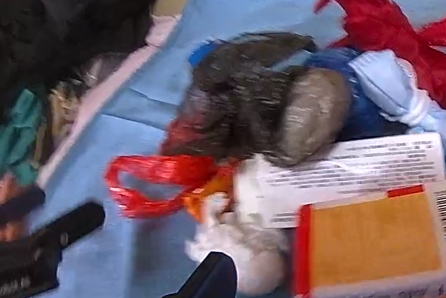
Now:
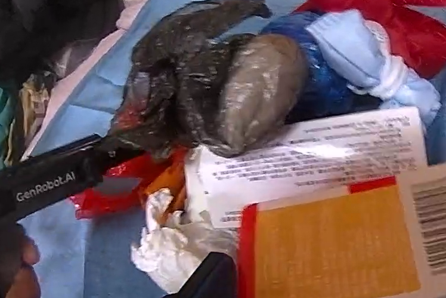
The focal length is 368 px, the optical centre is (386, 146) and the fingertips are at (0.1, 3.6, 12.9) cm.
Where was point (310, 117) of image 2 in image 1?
[350, 138]
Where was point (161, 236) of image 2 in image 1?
[220, 231]
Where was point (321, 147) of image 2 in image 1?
[360, 163]
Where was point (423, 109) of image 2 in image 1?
[443, 135]
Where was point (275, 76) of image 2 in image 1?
[329, 103]
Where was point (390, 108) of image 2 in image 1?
[416, 134]
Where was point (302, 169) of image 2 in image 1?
[343, 180]
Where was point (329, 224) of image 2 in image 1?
[370, 220]
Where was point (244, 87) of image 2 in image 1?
[304, 111]
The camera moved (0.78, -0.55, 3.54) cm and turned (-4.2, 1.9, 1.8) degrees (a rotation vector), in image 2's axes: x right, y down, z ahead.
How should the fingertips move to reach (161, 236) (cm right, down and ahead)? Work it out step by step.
Same point in image 1: (220, 231)
Lens distortion: too large to triangulate
Estimated depth ~ 13.7 cm
Right of the camera ~ -9.9 cm
Down from the camera ~ 4.0 cm
From the fingertips = (right, down, depth) - fingertips = (-9.9, 4.0, 13.7) - (0.1, 3.6, 12.9) = (-10.0, 0.4, 0.8) cm
Between the fingers? no
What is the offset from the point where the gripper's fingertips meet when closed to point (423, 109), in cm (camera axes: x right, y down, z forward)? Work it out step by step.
Same point in image 1: (443, 135)
Lens distortion: small
With the camera's turn undone = (443, 135) rotated by (4.2, -1.9, -1.8) degrees = (430, 106)
Disparity in x = 430 - 423 = 7 px, too small to triangulate
Estimated depth ~ 16.8 cm
Right of the camera = (x - centre x) * depth / focal length = (423 - 386) * 16.8 / 368 = 1.7 cm
Down from the camera = (y - centre y) * depth / focal length = (109 - 146) * 16.8 / 368 = -1.7 cm
From the fingertips = (right, down, depth) - fingertips = (1.7, -1.7, 16.8) - (0.1, 3.6, 12.9) = (1.6, -5.3, 3.9) cm
Between the fingers? no
